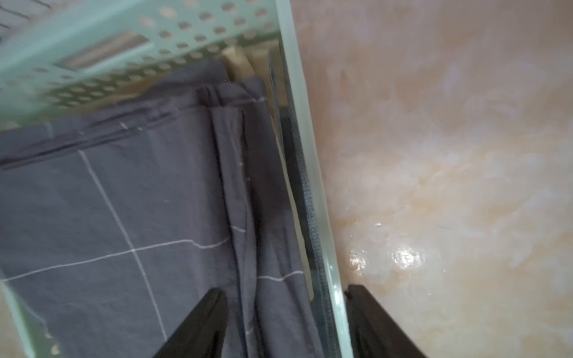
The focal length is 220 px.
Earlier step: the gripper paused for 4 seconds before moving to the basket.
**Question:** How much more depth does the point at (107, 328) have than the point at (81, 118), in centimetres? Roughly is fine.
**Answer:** about 4 centimeters

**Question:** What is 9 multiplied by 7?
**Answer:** 9 multiplied by 7 is 63.

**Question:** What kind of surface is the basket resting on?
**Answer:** A shiny, beige, marble-like surface

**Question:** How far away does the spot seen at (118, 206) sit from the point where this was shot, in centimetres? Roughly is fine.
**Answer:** about 13 centimeters

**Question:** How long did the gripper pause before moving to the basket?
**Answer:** It paused for 4 seconds.

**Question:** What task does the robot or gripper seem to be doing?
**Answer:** Handling a plastic laundry basket

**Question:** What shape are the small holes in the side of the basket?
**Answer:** The small holes look roundish.

